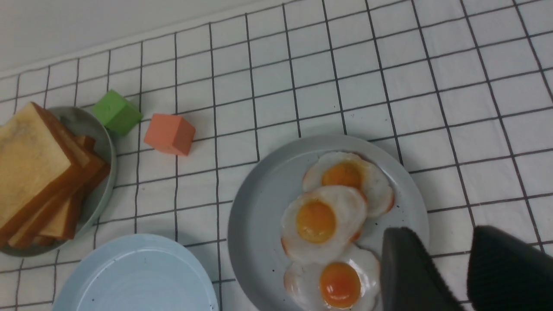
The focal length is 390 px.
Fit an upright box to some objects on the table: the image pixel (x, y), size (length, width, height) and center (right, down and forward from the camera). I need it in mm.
orange block: [171, 134]; [40, 39, 35]; [-115, -20, 440] mm
green block: [116, 113]; [38, 35, 35]; [-186, -50, 473] mm

